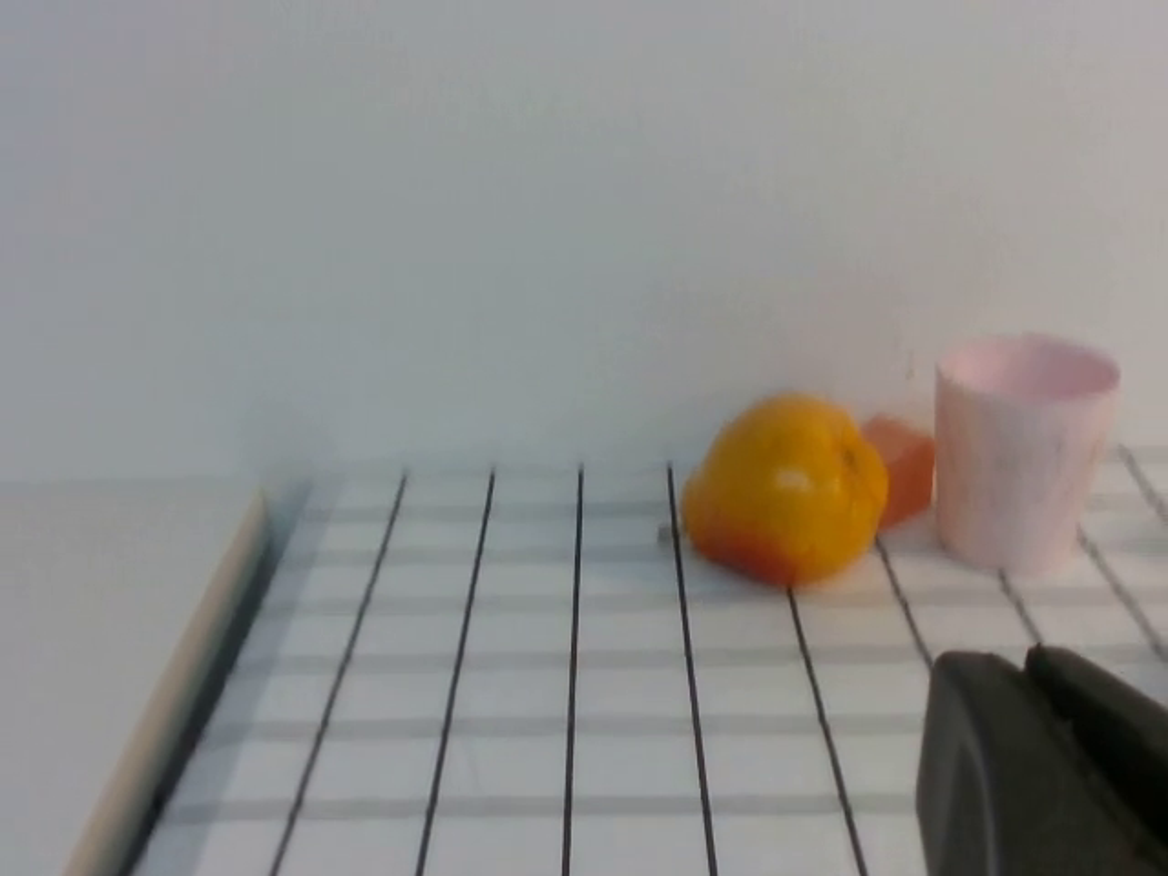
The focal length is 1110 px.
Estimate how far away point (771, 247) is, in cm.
56.0
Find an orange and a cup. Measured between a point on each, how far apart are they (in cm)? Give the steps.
Orange: pixel (783, 488), depth ~ 47.5 cm
Cup: pixel (1022, 449), depth ~ 48.2 cm
Difference across the image ~ 10.5 cm
Depth difference = 48.2 - 47.5 = 0.7 cm
Straight-line distance = sqrt(difference across the image**2 + depth difference**2) = sqrt(10.5**2 + 0.7**2) = 10.5 cm
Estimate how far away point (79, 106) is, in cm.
52.6
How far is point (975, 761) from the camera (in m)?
0.096
